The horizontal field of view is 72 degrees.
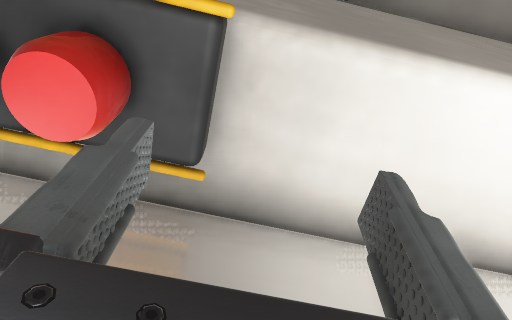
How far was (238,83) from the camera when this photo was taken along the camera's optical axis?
23.6cm

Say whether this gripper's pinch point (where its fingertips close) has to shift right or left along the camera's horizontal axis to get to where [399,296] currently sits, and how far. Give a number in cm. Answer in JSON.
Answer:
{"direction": "right", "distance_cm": 4.3}

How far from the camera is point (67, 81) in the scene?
163 mm

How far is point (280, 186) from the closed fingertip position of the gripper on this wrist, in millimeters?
122

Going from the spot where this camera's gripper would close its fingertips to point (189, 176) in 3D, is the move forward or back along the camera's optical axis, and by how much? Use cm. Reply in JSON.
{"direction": "forward", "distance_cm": 7.8}

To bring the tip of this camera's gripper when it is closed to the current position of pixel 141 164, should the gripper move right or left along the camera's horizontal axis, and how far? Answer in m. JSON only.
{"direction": "left", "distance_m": 0.047}

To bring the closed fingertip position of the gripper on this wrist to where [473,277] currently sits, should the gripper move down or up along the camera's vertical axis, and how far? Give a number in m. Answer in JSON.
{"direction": "down", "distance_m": 0.027}

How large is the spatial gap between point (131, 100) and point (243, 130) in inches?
3.08

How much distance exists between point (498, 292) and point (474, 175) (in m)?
0.094

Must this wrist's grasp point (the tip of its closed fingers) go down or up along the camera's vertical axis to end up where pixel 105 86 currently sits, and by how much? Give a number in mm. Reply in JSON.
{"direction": "up", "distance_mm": 41}

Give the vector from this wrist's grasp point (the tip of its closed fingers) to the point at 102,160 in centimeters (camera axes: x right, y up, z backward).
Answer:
(-5.0, 0.6, 4.4)

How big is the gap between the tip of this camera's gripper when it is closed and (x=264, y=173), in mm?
115

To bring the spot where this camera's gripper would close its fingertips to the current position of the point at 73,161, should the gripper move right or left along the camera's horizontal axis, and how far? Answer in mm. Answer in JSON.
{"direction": "left", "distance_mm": 57}

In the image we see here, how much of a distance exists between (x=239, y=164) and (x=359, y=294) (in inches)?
4.83

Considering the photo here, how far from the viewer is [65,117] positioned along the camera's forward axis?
0.171 meters

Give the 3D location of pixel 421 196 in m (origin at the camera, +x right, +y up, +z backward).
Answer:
(0.127, -0.028, -0.272)

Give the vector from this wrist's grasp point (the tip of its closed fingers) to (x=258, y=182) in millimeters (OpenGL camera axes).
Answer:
(-1, -11, -119)

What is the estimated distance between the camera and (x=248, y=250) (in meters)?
0.253

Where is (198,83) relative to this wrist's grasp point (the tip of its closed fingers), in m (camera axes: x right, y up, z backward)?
(-0.036, 0.050, -0.051)

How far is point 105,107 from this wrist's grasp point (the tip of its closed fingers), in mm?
85
